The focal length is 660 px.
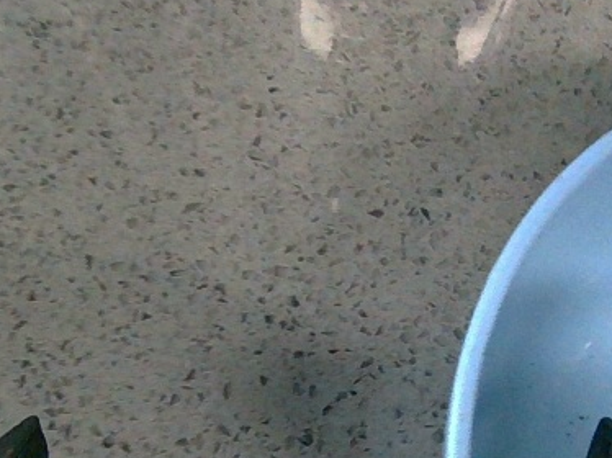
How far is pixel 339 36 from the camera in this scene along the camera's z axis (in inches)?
7.20

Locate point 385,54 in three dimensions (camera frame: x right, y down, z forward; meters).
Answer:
(0.020, -0.046, 0.181)

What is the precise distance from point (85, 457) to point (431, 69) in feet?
0.43

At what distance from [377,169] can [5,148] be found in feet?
0.31

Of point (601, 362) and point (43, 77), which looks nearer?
point (601, 362)

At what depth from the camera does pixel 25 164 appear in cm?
16.5

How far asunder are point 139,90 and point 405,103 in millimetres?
69

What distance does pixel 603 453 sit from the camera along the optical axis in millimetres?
98

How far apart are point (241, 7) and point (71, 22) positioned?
1.86 inches

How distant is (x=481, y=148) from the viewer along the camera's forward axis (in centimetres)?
17.1

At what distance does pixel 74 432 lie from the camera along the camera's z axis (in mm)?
140

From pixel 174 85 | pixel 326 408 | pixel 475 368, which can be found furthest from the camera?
pixel 174 85

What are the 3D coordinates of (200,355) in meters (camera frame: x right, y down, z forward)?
(-0.024, 0.029, 0.148)

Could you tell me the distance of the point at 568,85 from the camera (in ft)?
0.59

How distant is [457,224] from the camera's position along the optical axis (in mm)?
162

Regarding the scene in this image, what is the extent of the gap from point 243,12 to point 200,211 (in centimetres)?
6.0

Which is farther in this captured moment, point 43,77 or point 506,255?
point 43,77

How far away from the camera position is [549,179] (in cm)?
16.8

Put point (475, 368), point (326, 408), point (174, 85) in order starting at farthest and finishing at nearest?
point (174, 85), point (326, 408), point (475, 368)

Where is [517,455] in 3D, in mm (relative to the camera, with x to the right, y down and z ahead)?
(45, 48, 139)

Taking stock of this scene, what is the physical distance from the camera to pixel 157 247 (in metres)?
0.16

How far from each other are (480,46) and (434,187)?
44 millimetres
